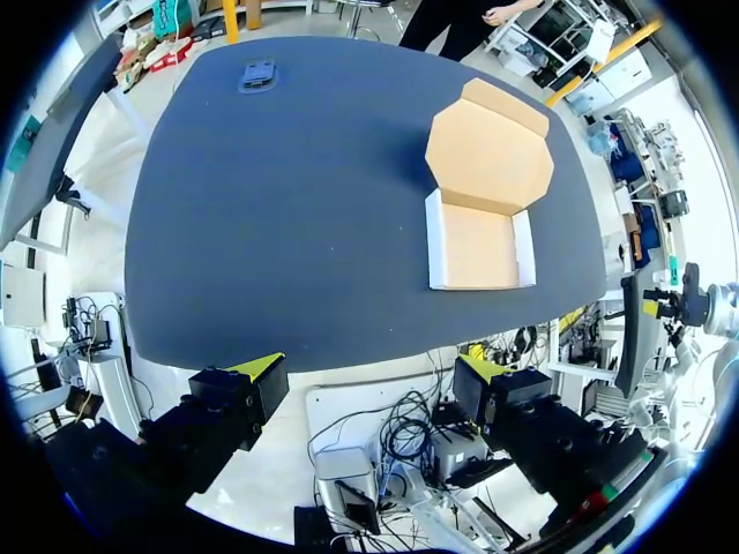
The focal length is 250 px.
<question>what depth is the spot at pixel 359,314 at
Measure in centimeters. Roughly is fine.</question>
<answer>32 cm.</answer>
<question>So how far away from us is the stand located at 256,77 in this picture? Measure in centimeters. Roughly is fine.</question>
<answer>30 cm.</answer>
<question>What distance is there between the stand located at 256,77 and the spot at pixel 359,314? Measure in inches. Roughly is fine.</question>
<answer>18 in.</answer>
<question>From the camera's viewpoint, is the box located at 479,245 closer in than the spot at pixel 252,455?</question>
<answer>Yes.</answer>
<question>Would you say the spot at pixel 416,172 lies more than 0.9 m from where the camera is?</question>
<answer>No.</answer>
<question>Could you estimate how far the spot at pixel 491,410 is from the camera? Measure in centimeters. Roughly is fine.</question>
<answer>6 cm.</answer>
